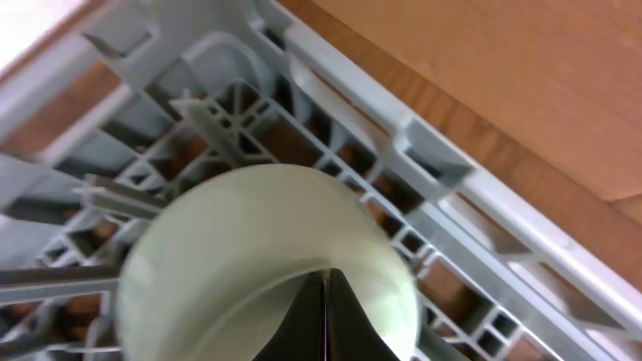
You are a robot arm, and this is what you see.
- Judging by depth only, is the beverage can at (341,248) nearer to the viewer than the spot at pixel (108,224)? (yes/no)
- Not in the image.
- Give me the direct distance from the spot at pixel (514,213) to the mint bowl at (241,231). Round it.
- Roughly 4 inches.
- Roughly how far is the rack at (402,140) from the spot at pixel (457,111) in the actual scene? Round it.
- Roughly 5 inches.
